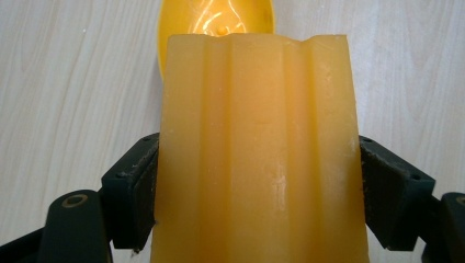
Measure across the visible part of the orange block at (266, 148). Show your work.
Physical size ≈ 6.5 cm
Opposite edges: (159, 148), (359, 148)
Size in the image = 359 − 159 = 200 px
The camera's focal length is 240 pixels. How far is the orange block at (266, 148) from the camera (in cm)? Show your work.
Distance = focal length × physical size ÷ size in the image = 240 × 6.5 ÷ 200 = 7.8 cm
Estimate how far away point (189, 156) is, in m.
0.076
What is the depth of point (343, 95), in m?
0.079
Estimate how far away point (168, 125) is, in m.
0.079
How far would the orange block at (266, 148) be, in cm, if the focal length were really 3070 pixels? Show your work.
Distance = focal length × physical size ÷ size in the image = 3070 × 6.5 ÷ 200 = 99.8 cm
